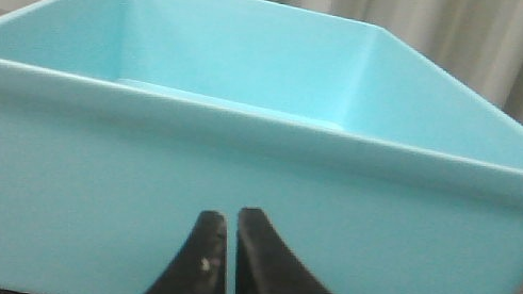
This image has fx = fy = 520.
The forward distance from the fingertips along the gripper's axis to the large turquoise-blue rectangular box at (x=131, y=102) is 3.0 in.
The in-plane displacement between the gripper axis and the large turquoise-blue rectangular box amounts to 1.3 in to the left and 0.6 in up.
